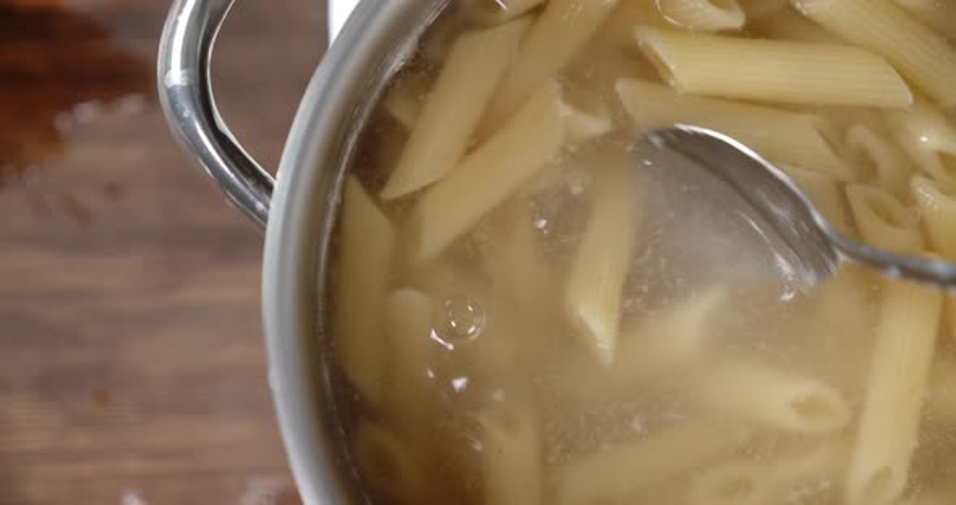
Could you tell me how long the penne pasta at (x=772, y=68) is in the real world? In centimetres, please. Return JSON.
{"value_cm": 5}
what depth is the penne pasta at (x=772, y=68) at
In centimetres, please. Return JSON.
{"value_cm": 29}
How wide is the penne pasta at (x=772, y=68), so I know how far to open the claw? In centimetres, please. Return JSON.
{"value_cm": 1}
